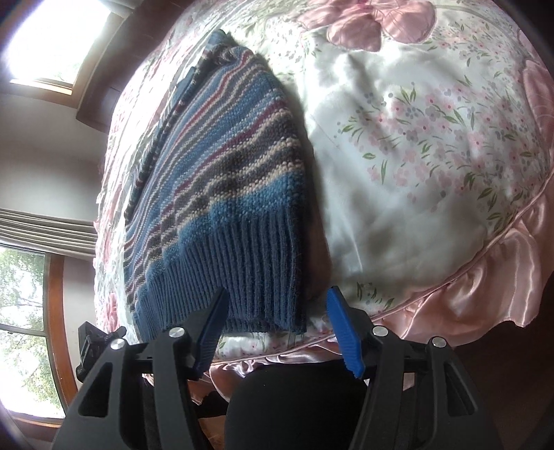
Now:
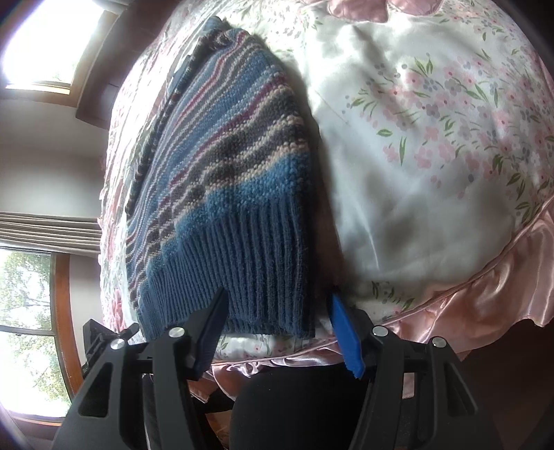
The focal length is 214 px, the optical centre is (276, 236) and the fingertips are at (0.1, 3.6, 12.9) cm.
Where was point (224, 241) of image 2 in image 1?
[226, 247]
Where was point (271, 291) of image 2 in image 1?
[268, 292]
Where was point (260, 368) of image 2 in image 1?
[255, 365]
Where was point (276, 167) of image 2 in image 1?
[275, 183]
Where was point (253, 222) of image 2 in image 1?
[253, 231]
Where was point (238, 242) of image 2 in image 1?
[239, 249]
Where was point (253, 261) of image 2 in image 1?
[252, 265]
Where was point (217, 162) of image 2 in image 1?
[221, 175]
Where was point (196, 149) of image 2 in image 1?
[200, 162]
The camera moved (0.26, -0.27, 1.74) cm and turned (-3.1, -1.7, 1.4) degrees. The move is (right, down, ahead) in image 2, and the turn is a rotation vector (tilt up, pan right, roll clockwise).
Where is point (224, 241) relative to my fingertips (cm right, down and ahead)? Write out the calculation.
In image 1: (226, 247)
Lens distortion: small
Without the rotation = (226, 247) rotated by (3.1, 1.7, -1.4) degrees = (233, 237)
Shift in x = 233 - 224 = 9 px, too small to triangulate
Depth: about 14.9 cm
Right of the camera = (x - centre x) * depth / focal length = (224 - 276) * 14.9 / 214 = -3.6 cm
Down from the camera = (y - centre y) * depth / focal length = (241 - 236) * 14.9 / 214 = 0.3 cm
From the fingertips = (right, down, depth) - fingertips = (-3.6, 0.3, 14.9) - (0.1, 3.6, 12.9) = (-3.7, -3.3, 2.0) cm
Is that point where the fingertips would close? no
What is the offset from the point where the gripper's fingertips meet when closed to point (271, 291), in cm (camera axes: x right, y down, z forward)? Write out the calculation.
In image 1: (268, 292)
Lens distortion: small
Without the rotation = (268, 292) rotated by (3.1, 1.7, -1.4) degrees = (276, 280)
Shift in y = 280 - 291 = -11 px
Pixels from centre = 280 - 236 = 44 px
Depth = (focal length * move down - pixels from centre * move ahead) / shift = (214 * (-0.27) - 44 * 1.74) / (-11) = (-57.78 - 76.56) / (-11) = -134.34 / (-11) = 12.2 cm
Right of the camera: about -0.3 cm
Down from the camera: about 3.3 cm
From the fingertips = (right, down, depth) - fingertips = (-0.3, 3.3, 12.2) - (0.1, 3.6, 12.9) = (-0.4, -0.3, -0.7) cm
Is that point where the fingertips would close? yes
